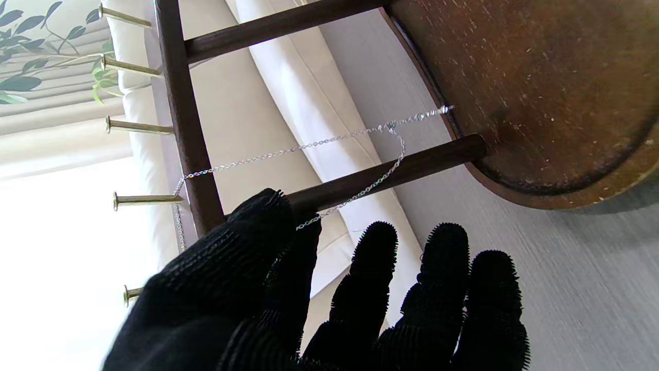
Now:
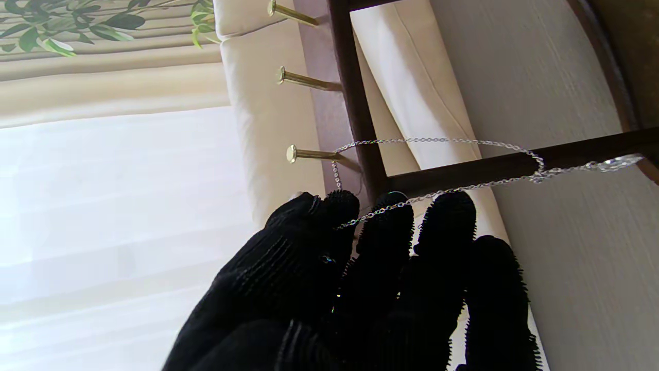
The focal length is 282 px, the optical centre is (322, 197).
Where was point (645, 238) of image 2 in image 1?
[496, 237]
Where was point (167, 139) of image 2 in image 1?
[61, 200]
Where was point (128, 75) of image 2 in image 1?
[19, 138]
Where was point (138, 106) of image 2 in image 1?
[28, 169]
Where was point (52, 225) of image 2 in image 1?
out of view
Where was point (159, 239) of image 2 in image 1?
[50, 312]
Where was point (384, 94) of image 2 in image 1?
[292, 128]
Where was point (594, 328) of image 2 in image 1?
hidden
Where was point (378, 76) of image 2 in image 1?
[285, 112]
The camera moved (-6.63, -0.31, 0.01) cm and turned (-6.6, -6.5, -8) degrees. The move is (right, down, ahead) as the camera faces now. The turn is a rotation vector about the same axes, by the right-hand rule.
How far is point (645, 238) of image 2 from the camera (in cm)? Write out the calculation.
In image 1: (496, 237)
Lens distortion: too large to triangulate
Depth ≈ 15.9 cm
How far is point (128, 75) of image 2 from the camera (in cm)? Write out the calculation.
In image 1: (19, 138)
Lens distortion: too large to triangulate
Depth ≈ 37.8 cm
